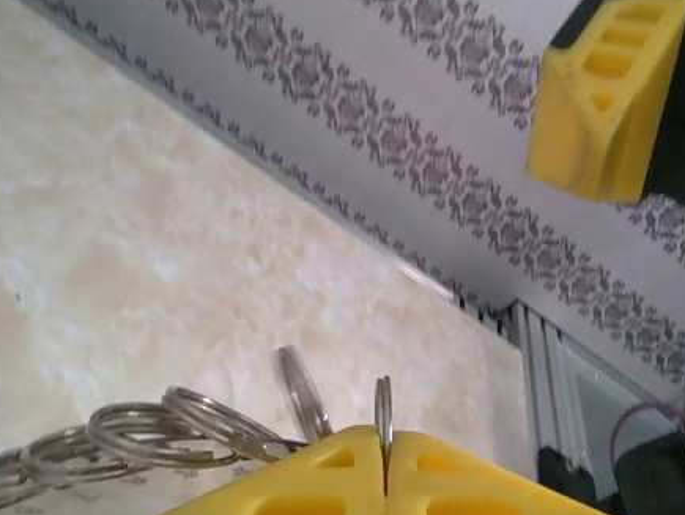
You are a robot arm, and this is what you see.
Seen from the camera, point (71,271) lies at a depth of 43 cm.
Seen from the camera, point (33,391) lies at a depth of 36 cm.
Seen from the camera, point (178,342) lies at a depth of 44 cm.
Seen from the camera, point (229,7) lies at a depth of 63 cm.
